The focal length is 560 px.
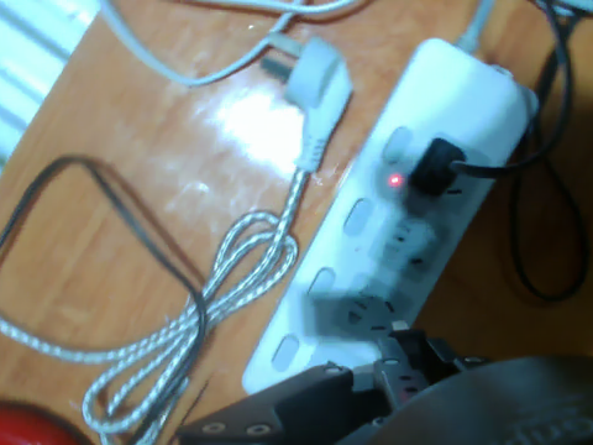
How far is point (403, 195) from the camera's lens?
0.293 meters

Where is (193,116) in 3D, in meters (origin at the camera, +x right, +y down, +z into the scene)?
(-0.059, -0.061, 0.324)

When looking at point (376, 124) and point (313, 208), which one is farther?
point (313, 208)

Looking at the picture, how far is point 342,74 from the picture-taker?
0.963 feet

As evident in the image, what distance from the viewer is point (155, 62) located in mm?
315

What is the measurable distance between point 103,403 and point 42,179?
0.137m

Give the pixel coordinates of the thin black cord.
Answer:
(515, 235)

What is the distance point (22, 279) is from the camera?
34.1cm

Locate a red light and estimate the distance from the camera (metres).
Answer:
(394,182), 0.292 metres

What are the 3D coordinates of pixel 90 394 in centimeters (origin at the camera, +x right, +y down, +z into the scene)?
(-11.8, 9.9, 32.7)

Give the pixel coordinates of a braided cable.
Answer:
(247, 266)

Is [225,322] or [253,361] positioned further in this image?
[225,322]

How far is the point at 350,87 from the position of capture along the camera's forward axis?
294 mm

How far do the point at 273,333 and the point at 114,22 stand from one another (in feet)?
0.623

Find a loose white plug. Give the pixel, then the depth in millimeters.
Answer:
[321,87], 288 millimeters

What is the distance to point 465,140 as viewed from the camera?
28.8cm

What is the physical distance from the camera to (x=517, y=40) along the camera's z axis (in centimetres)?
31.1

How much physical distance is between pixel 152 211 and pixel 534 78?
9.14 inches

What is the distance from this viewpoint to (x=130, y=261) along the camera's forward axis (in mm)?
336

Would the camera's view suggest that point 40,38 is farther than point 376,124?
Yes

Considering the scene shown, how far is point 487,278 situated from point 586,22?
154 millimetres
